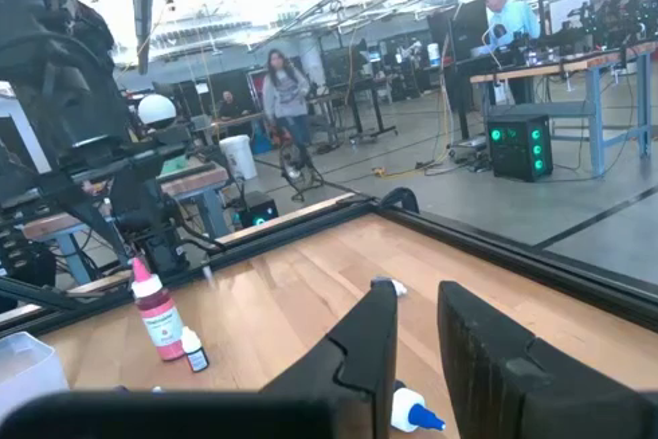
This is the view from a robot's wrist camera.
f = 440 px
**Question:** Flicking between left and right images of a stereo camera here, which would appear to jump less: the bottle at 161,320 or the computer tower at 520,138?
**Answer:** The computer tower.

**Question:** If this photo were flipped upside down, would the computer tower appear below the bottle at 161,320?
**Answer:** Yes.

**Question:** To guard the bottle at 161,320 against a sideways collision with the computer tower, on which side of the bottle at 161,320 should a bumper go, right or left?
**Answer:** Right.

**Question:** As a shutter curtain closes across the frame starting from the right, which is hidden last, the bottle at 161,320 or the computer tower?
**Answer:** The bottle.

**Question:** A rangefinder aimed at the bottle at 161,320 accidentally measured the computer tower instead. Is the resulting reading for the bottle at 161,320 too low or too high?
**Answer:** Too high.

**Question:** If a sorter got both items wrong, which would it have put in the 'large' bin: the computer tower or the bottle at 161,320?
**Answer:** The bottle.

